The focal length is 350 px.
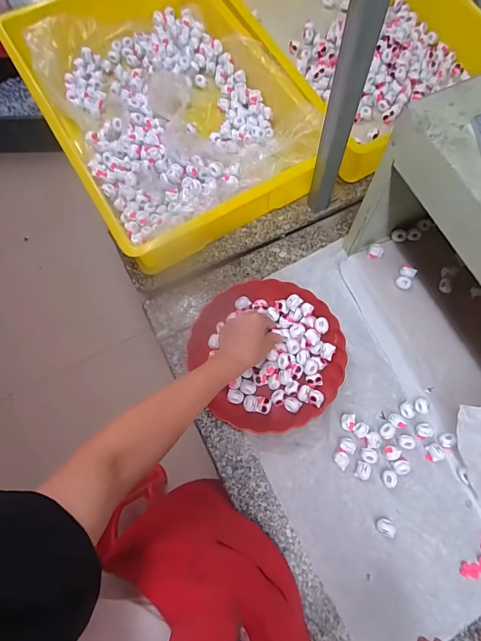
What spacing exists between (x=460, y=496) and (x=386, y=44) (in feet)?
2.898

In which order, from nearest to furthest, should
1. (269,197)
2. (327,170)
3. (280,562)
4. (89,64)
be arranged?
(280,562) < (327,170) < (269,197) < (89,64)

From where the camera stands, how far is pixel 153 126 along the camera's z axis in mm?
715

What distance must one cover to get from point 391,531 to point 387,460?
98 mm

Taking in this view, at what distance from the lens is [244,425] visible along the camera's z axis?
549 mm

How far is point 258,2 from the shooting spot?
0.861 m

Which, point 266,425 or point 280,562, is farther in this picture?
point 266,425

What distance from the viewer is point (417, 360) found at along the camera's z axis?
0.570m

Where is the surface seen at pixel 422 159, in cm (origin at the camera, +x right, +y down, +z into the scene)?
(20.2, -17.6, 39.8)

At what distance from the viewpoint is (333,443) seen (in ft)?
1.775

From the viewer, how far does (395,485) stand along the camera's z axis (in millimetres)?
501

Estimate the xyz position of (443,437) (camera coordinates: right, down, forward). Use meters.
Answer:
(0.318, 0.186, 0.529)

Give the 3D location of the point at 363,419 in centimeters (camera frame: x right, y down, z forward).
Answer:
(20.0, 16.4, 55.5)

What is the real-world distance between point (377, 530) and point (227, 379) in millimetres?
321

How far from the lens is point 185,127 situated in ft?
2.335

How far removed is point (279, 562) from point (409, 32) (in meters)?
1.064

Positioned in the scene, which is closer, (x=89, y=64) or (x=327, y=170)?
(x=327, y=170)

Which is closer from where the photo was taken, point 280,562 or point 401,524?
point 280,562

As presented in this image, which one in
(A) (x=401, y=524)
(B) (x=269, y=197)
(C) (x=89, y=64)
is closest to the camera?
(A) (x=401, y=524)

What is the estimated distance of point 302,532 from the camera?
0.501m

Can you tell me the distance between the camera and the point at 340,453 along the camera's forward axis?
523 millimetres

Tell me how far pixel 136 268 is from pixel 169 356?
0.178 m

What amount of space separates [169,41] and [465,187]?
28.69 inches
